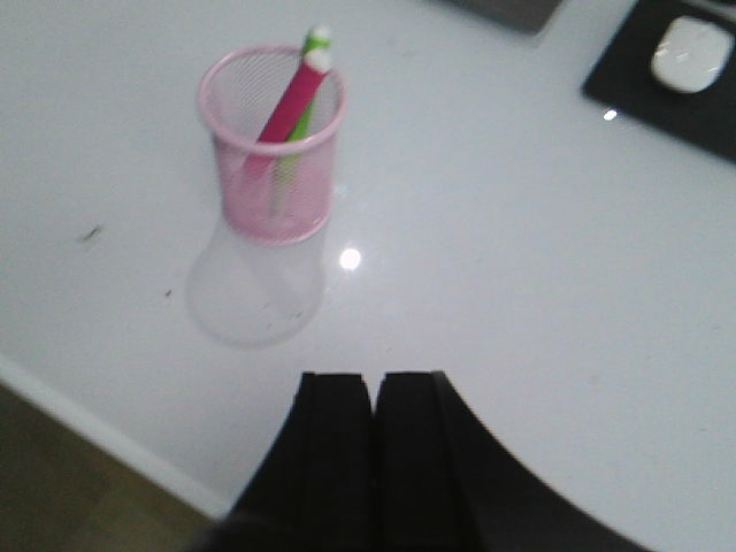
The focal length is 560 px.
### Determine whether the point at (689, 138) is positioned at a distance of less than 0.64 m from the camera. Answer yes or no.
Yes.

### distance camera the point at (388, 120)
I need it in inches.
Approx. 19.0 in.

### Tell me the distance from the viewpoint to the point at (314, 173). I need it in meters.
Approx. 0.356 m.

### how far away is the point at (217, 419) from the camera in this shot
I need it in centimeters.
Approx. 33.8 cm.

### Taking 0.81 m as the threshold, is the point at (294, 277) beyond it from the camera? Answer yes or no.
No.

